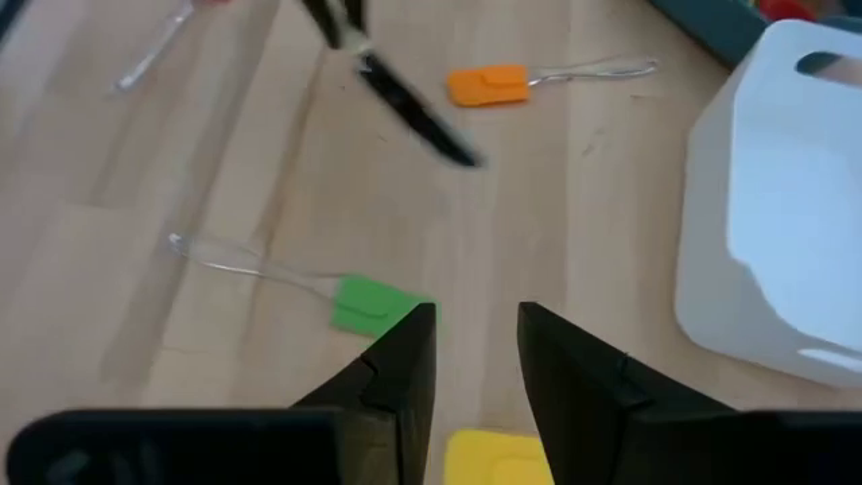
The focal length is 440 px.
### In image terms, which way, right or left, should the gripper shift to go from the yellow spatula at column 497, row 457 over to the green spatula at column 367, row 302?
left

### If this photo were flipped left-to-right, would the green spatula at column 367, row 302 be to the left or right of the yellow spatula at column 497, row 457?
right

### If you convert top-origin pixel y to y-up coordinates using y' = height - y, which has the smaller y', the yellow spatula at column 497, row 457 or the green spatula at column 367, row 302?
the yellow spatula

